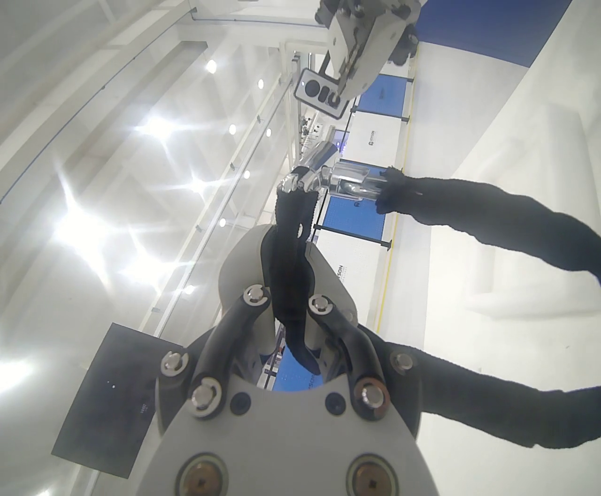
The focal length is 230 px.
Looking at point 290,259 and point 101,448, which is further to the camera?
point 101,448

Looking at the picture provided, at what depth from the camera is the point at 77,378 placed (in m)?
2.990

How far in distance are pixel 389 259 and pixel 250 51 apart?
5.098m

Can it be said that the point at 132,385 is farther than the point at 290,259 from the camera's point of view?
Yes

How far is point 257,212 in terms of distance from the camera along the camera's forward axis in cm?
523.0

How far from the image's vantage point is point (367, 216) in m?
3.496

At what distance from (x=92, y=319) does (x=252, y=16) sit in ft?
19.615

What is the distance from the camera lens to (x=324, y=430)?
0.053 metres

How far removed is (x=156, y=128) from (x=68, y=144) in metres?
1.375

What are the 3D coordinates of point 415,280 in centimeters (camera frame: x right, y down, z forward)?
(122.5, 32.1, 220.2)

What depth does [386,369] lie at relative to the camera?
0.227 feet

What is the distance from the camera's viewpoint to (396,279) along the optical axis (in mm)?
2736

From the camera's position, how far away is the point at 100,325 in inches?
130.19

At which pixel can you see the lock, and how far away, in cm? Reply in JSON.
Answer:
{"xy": [353, 177], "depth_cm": 11.1}

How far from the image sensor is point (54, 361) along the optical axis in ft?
9.647

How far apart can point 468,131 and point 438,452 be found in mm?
2437

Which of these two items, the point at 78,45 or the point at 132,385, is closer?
the point at 132,385

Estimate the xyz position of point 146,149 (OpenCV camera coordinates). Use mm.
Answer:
(-2390, -1631, 3600)
